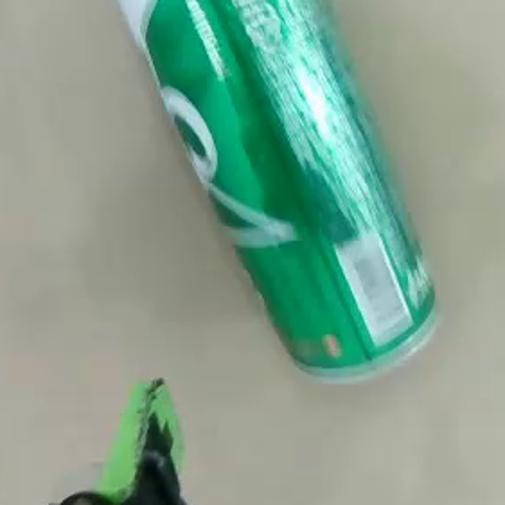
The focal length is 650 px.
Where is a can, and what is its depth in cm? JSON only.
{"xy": [277, 132], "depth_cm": 15.8}
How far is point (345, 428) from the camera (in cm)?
25.6
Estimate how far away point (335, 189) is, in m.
0.167
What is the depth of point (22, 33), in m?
0.187
